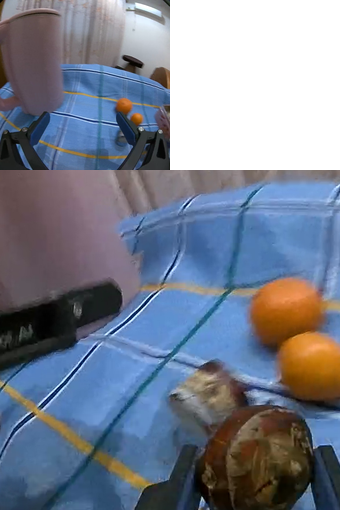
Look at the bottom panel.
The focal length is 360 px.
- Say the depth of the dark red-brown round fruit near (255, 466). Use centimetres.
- Looks like 9.5cm.
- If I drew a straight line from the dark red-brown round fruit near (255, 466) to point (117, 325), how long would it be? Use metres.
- Looks like 0.230m.
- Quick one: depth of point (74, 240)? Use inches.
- 11.3in.
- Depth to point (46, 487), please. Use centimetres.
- Approximately 18.7cm.
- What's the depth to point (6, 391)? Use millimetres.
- Its depth is about 290mm.
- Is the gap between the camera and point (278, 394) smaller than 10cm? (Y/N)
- N
